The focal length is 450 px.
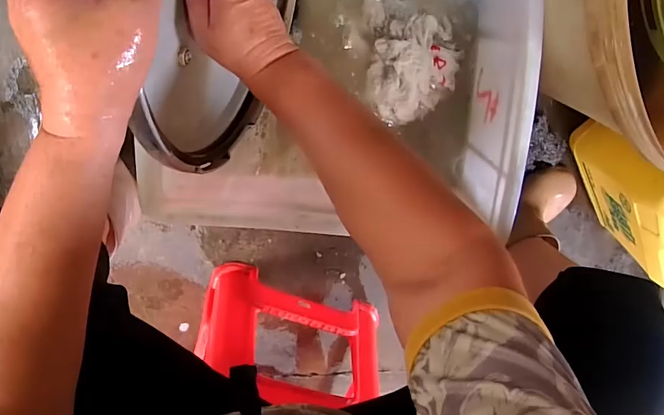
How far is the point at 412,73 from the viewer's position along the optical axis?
544 mm

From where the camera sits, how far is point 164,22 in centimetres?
32.8

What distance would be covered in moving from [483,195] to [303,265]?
32.1 cm

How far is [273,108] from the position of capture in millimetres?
362

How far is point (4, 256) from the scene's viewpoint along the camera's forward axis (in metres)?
0.181

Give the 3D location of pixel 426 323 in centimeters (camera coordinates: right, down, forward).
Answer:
(6.3, 7.2, 28.1)

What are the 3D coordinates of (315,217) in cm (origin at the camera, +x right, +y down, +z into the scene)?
(-1.9, 1.1, 51.4)

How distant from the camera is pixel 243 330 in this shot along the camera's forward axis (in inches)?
24.27

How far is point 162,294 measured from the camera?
2.438ft

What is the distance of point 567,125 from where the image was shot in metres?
0.674

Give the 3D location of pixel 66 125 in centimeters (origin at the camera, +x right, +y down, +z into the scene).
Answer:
(-12.1, -4.3, 18.2)

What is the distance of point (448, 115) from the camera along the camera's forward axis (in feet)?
2.022

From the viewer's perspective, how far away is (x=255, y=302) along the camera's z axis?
0.661 metres

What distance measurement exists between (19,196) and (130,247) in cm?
55.4
